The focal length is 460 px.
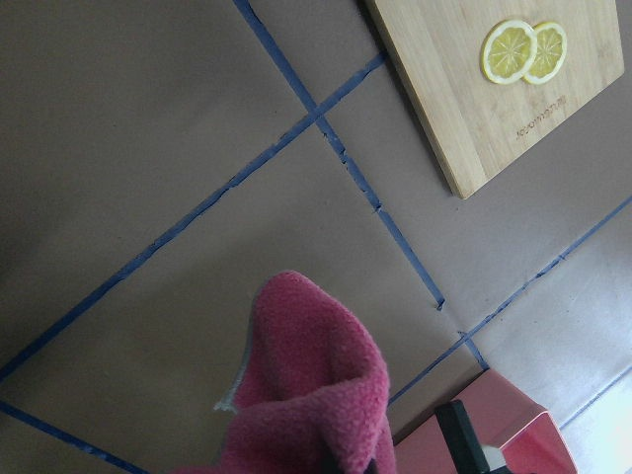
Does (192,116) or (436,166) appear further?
(436,166)

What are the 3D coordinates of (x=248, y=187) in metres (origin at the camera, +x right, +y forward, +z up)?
(-0.063, 0.427, 0.049)

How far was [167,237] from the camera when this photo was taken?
1.374 ft

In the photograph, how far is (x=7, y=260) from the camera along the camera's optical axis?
37.4 centimetres

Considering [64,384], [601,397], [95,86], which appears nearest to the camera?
[95,86]

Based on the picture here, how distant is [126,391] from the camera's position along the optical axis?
0.472 metres

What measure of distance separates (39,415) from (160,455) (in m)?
0.145

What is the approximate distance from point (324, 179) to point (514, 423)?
1.405ft

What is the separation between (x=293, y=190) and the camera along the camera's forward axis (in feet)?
1.464

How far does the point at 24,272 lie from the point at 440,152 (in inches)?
15.85

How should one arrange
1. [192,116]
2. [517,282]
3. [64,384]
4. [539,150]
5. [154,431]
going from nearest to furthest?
[192,116] < [64,384] < [154,431] < [539,150] < [517,282]

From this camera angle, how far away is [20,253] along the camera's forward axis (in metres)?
0.376

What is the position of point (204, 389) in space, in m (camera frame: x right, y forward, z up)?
(-0.124, 0.509, -0.166)

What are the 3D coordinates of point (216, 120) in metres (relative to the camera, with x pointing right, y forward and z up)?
(-0.085, 0.391, 0.101)

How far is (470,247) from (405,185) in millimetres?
140

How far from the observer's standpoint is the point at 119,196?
38.7 cm

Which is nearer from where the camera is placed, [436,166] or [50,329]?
[50,329]

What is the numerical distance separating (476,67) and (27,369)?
20.08 inches

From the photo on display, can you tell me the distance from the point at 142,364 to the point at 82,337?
0.067 meters

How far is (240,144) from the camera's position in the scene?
407 mm

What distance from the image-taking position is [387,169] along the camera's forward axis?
0.475 metres

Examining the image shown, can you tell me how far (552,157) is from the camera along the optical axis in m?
0.556
